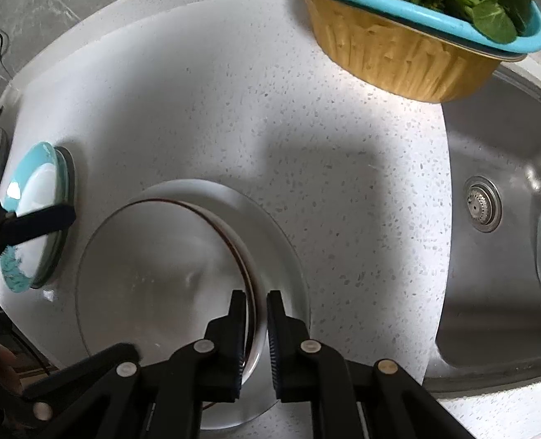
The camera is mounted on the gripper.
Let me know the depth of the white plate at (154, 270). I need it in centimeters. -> 14.7 centimeters.
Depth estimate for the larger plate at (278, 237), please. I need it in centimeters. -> 14.7 centimeters.
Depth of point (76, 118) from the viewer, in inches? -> 10.8 inches.
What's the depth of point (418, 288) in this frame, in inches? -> 6.0 inches.
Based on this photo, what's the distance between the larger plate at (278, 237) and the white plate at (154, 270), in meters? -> 0.081 meters.
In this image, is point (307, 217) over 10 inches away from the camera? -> No.
